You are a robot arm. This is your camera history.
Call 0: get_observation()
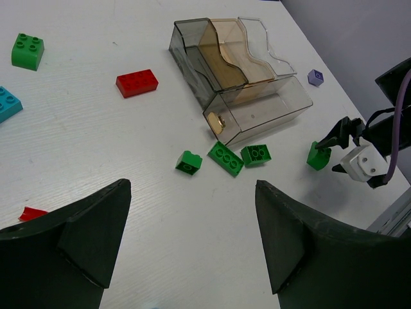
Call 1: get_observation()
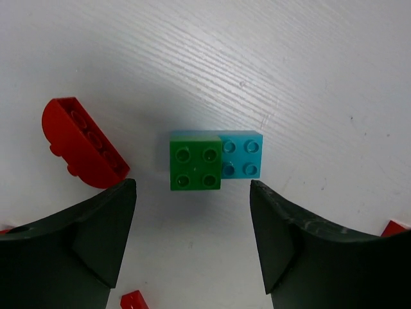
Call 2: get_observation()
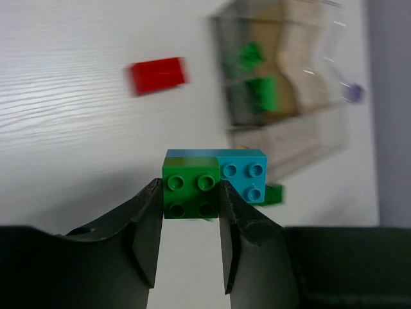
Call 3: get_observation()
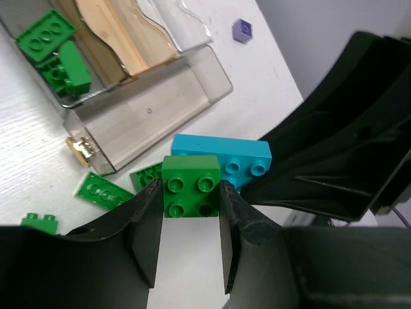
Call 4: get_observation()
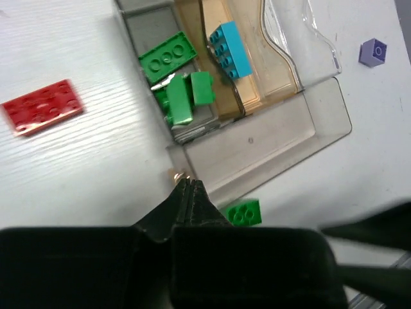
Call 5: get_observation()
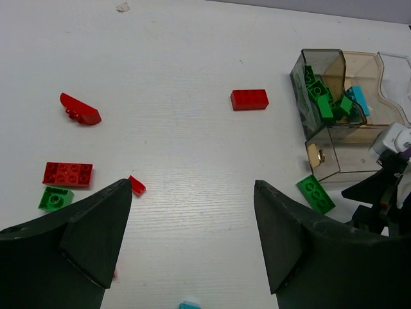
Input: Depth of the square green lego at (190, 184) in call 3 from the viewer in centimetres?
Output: 13.6 cm
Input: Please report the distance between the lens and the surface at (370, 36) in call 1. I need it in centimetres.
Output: 18.2 cm
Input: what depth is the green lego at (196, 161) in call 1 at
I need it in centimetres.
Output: 15.3 cm
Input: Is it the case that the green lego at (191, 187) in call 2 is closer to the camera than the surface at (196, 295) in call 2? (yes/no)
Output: yes
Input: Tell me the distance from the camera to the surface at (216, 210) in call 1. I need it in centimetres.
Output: 20.5 cm
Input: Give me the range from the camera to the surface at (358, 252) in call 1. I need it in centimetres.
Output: 4.6 cm
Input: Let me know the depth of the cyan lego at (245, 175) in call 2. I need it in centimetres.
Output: 15.9 cm
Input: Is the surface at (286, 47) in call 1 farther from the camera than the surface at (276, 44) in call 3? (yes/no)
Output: no
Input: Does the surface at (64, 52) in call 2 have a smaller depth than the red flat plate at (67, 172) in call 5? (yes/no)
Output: yes
